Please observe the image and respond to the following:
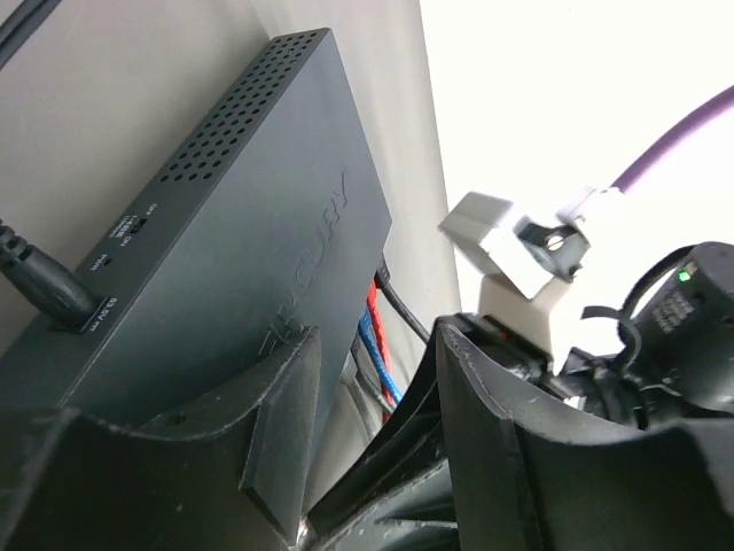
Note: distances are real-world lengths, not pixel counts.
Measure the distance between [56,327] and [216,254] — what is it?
37 millimetres

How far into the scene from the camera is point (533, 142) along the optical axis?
0.448 m

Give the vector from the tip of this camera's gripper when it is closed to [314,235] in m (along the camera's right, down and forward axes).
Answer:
(-0.019, -0.033, 0.011)

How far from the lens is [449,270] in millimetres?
497

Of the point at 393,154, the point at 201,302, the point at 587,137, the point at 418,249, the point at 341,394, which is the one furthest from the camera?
the point at 587,137

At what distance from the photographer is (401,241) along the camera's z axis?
335 millimetres

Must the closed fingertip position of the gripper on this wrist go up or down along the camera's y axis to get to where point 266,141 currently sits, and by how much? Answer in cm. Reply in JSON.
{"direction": "up", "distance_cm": 5.8}

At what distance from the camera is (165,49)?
0.120m

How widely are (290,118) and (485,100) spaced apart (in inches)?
13.45

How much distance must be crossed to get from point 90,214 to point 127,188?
0.012 meters

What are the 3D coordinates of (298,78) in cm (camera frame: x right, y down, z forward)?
(-2.2, -6.5, 14.7)

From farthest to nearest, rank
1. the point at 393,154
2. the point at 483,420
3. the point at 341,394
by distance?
the point at 393,154, the point at 341,394, the point at 483,420

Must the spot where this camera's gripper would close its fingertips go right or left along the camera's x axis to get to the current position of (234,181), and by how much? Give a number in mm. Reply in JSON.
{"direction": "left", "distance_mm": 36}

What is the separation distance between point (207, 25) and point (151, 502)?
134 millimetres

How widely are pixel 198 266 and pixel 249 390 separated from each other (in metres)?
0.034

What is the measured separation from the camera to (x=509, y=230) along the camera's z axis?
0.172 metres

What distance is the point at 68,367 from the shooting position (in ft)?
0.269

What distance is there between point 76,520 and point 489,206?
6.54 inches

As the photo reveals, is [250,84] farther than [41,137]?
Yes

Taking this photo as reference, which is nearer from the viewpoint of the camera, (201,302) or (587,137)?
(201,302)

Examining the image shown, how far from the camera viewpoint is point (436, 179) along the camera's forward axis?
429 mm

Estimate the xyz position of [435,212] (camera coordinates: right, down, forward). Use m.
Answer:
(0.065, -0.060, 0.428)

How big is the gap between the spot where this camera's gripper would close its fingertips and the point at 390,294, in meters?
0.139

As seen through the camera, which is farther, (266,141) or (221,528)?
(266,141)

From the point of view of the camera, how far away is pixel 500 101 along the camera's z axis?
429 mm

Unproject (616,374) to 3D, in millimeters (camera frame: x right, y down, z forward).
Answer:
(118, 47, 210)

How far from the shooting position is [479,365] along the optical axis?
0.104 m
